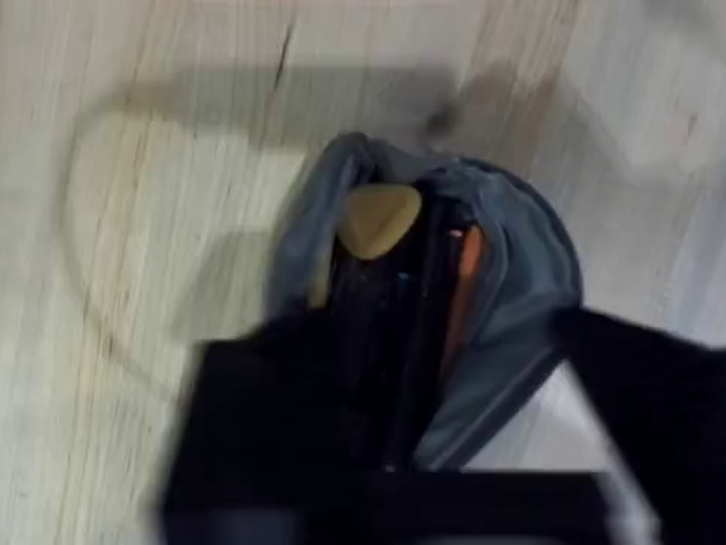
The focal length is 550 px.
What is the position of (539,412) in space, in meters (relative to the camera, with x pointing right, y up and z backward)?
(0.098, -0.078, -0.317)

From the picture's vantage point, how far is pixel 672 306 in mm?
313

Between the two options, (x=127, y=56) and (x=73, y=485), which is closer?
(x=127, y=56)

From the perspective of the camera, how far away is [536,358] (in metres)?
0.224

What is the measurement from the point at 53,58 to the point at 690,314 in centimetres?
35.7

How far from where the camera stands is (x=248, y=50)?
0.877 feet

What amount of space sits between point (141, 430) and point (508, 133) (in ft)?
0.826

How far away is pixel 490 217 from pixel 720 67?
0.155 m

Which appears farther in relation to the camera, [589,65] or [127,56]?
[589,65]

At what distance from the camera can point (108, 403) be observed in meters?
0.290

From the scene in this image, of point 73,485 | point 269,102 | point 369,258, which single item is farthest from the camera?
point 73,485

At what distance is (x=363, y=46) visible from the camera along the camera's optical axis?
27.3cm

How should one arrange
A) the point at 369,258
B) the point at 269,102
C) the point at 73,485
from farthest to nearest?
the point at 73,485, the point at 269,102, the point at 369,258

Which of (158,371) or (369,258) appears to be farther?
(158,371)

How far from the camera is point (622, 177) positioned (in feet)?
0.978

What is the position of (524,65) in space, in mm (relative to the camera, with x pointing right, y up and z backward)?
(80, 103, -283)

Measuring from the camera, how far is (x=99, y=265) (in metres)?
0.277

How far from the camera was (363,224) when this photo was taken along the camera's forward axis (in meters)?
0.255

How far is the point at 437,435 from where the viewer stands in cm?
23.2

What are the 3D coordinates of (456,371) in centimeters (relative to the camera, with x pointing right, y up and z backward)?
(4.1, -4.4, -24.7)

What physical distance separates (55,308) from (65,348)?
0.023 metres

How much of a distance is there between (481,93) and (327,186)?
0.107 meters

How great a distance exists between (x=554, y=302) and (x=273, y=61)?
0.172 m
